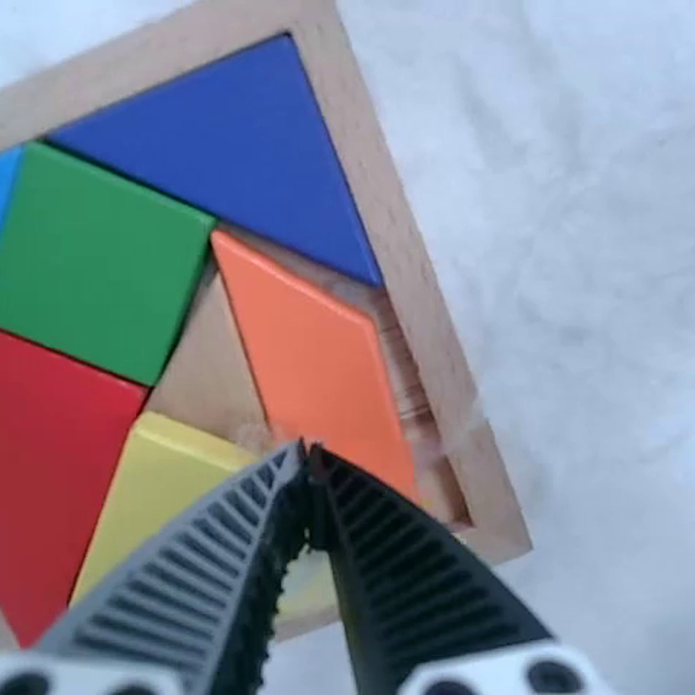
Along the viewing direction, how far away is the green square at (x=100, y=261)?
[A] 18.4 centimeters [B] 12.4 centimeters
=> B
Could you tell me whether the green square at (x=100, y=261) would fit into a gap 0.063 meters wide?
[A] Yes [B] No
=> A
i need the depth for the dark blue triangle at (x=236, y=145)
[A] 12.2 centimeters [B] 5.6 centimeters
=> A
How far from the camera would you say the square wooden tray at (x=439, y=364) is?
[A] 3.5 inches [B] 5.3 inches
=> B
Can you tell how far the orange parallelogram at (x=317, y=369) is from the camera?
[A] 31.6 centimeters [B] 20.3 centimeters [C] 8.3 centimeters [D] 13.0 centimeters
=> D
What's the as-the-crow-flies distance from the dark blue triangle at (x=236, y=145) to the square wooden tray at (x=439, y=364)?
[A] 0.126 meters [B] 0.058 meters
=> B
